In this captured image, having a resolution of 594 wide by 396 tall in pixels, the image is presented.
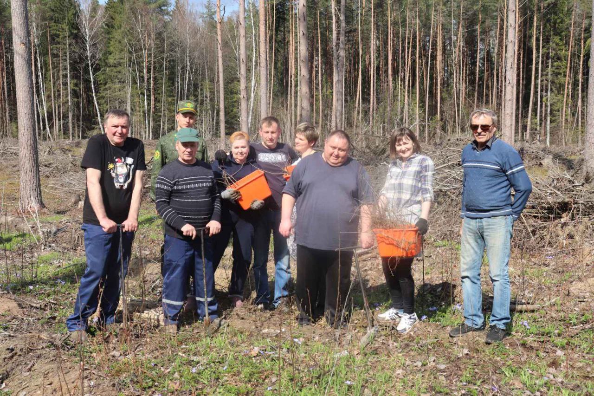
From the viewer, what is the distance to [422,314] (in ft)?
14.1

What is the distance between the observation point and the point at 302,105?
9.77 m

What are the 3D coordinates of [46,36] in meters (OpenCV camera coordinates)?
(-18.94, -12.18, 32.19)

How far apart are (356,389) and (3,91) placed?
39174 millimetres

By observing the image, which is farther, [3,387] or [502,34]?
[502,34]

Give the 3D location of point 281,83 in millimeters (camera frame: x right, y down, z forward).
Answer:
(-1190, -9043, 33562)

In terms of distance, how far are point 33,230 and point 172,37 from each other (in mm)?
30366

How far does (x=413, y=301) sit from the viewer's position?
3941 millimetres

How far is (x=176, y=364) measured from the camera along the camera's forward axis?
317 centimetres

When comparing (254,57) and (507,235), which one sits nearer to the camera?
(507,235)

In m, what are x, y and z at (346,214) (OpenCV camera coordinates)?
(0.42, 0.14, 3.58)

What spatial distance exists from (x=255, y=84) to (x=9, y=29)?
1923cm

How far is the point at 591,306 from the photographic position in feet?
14.0

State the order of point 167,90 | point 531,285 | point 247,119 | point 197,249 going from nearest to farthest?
point 197,249, point 531,285, point 247,119, point 167,90

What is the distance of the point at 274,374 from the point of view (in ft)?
10.1

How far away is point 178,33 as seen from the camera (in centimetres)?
3484

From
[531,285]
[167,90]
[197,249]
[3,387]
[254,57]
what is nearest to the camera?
[3,387]

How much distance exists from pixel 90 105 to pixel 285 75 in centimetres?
1791

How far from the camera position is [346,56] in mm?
33062

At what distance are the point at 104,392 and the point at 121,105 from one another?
33.9m

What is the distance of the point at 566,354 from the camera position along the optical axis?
11.0ft

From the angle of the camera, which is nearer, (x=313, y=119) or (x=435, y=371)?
(x=435, y=371)

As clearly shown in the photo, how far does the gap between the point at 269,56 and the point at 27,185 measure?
78.3 feet
